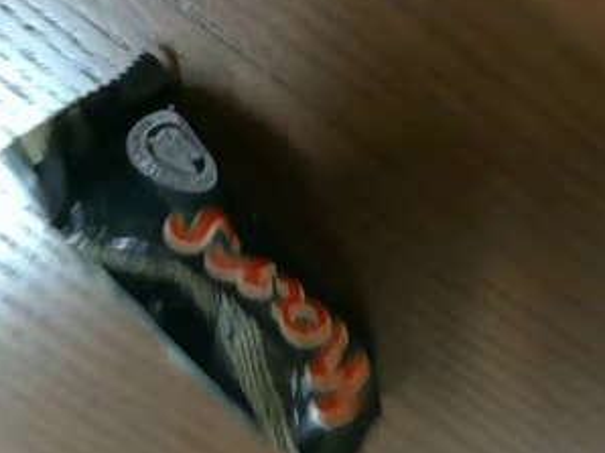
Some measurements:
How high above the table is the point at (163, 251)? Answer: It's 1.0 inches up.
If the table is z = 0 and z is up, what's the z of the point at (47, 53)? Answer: Its height is 0.0 inches.
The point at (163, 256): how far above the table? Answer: It's 1.0 inches up.
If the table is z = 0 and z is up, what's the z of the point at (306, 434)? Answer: Its height is 1.0 inches.
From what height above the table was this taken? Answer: The camera is at 4.6 inches.
